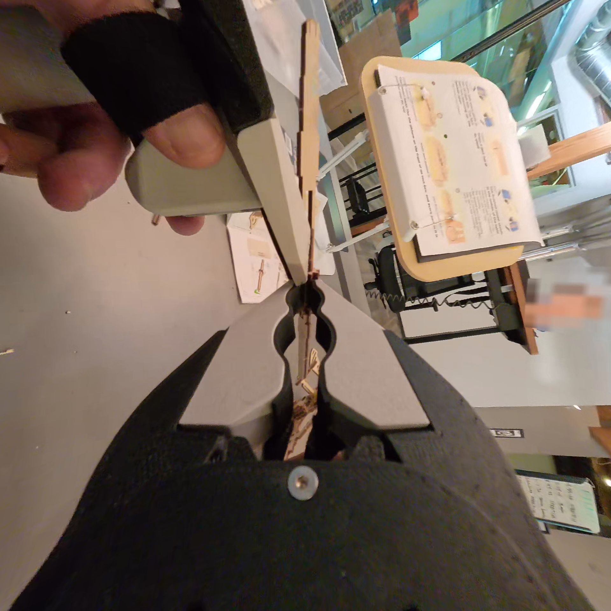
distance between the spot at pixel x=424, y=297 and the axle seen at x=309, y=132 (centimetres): 236
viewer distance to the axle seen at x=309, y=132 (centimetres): 10
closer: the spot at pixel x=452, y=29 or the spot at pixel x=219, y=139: spot at pixel x=219, y=139
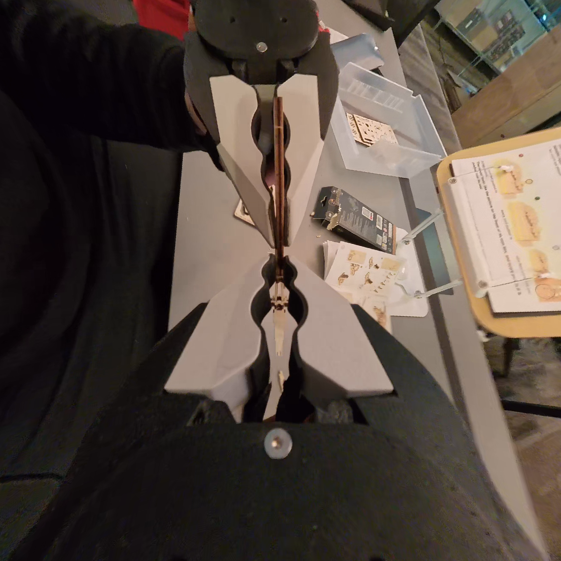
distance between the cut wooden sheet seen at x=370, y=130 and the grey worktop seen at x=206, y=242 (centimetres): 60
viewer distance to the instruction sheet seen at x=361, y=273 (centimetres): 46
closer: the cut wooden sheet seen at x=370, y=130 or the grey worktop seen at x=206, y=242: grey worktop
